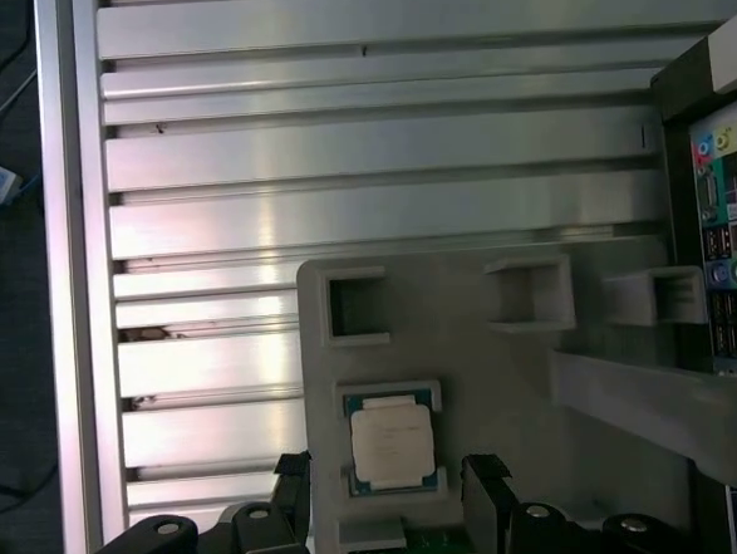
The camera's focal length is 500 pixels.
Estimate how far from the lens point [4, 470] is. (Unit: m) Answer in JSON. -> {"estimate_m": 1.058}
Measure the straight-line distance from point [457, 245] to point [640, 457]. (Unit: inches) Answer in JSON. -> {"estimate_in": 6.4}
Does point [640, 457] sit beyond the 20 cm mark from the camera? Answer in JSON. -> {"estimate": true}
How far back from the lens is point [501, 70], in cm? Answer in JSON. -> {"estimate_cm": 30.0}
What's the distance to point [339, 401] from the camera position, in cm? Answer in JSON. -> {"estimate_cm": 26.8}
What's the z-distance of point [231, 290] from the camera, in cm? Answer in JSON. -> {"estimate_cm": 28.7}
